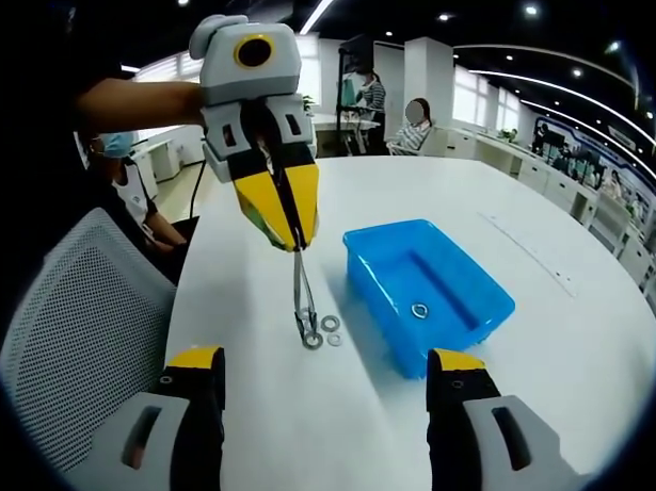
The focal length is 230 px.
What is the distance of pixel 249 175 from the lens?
0.12 meters

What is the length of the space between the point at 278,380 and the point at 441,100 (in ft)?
15.30

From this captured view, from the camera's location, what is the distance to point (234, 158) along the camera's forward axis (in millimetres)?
121

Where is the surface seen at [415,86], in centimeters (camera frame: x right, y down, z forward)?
(155.7, -286.3, 308.4)

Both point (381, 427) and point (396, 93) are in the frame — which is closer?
point (381, 427)

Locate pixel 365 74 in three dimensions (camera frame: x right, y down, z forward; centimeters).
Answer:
(32.3, -150.5, 153.4)

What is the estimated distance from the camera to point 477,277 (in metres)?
0.20

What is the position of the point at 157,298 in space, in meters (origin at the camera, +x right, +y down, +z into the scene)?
(-0.215, 0.065, 0.218)

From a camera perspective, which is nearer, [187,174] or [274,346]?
[274,346]

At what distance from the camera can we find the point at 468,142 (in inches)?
93.95

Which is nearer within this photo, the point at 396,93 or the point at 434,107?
the point at 434,107

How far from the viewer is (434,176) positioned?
24.01 inches

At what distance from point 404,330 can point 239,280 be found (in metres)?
0.20

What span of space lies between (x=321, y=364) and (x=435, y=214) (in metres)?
0.35

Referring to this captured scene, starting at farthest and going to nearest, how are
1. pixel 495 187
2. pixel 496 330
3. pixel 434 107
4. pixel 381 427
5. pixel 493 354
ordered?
pixel 434 107 > pixel 495 187 > pixel 496 330 > pixel 493 354 > pixel 381 427

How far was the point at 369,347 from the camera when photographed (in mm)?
191

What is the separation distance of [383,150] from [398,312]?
2.27 m

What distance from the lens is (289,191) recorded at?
0.401 feet

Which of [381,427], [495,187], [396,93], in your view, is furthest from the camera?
[396,93]

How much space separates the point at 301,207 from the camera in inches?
4.73

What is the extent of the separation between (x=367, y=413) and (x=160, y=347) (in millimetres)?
235

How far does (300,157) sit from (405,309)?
0.601ft

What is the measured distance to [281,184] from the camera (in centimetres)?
13.1
